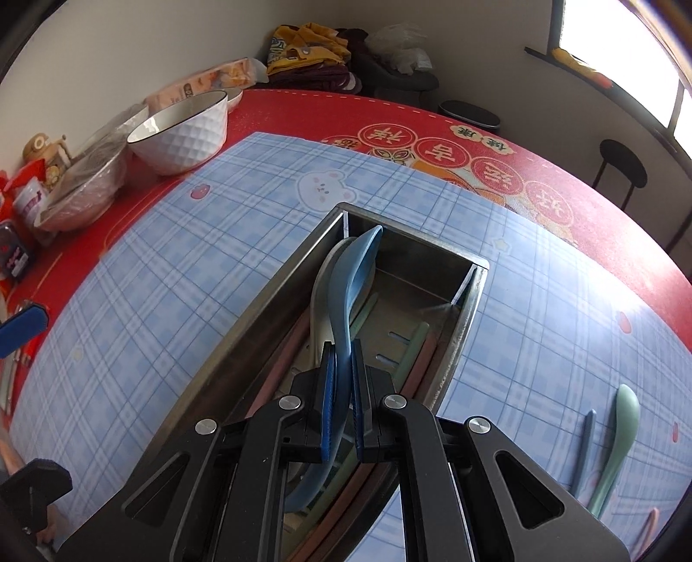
(1) Report the point-to-point distance between the blue spoon located at (352, 285) and the surface at (288, 346). No need to be exact.
Solution: ~5 cm
(2) The metal tray located at (268, 298) is how far from the camera? No need to be exact.
Solution: That's 12 cm.
(3) For this image, determine the depth of the blue spoon located at (352, 285). No need to be exact.
Solution: Roughly 12 cm.
(4) What's the z-distance of the surface at (538, 399) from the camera? No need to be exact.
Solution: Looks like 12 cm.
(5) Given the surface at (308, 191) and the surface at (504, 330), return the one farther from the camera.
Solution: Farther: the surface at (308, 191)
(6) What's the distance from my viewpoint to the surface at (288, 346)? No need to be exact.
Solution: Roughly 15 cm from the viewpoint.
(7) How far off is the surface at (298, 190) from whoever took this picture? No need to be exact.
Solution: Around 23 cm.
(8) How much more remote from the camera is the surface at (459, 74) than the surface at (170, 298)? No need to be exact.
Solution: It's 52 cm deeper.
